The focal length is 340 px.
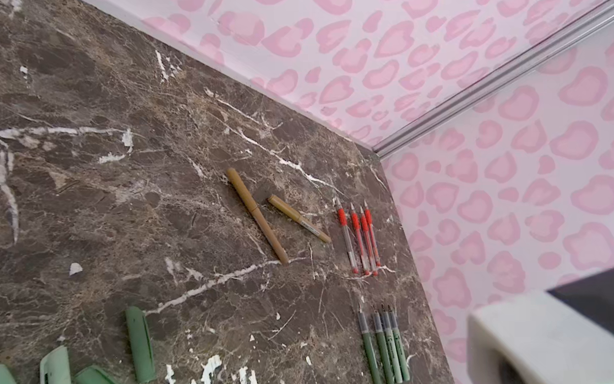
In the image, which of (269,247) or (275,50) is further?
(275,50)

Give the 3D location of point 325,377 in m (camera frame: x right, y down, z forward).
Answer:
(0.023, 0.227, 0.425)

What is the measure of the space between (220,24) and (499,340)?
20.72 inches

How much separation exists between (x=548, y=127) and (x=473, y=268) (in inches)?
12.22

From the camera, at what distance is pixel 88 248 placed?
0.880ft

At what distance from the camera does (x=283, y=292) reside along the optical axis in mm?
431

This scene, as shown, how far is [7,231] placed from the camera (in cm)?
22.9

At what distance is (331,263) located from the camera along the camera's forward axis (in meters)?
0.548

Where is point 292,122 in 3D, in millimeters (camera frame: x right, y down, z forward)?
(-30, -113, 637)

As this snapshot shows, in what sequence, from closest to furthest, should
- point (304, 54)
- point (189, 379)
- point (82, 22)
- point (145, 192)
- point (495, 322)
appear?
point (495, 322), point (189, 379), point (145, 192), point (82, 22), point (304, 54)

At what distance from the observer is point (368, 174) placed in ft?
2.708

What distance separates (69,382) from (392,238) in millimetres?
673

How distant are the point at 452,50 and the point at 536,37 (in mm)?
192

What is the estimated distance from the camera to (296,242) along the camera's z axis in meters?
0.498

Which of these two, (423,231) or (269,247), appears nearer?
(269,247)

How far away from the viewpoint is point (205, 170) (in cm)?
41.4

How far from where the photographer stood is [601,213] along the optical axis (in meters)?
0.709

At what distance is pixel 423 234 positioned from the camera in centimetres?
88.8

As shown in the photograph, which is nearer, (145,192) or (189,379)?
(189,379)

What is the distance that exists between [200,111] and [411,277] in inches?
22.42

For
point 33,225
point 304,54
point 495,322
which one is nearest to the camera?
point 495,322

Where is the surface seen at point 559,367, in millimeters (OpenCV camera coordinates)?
(52, 34, 73)

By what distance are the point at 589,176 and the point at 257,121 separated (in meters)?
0.652
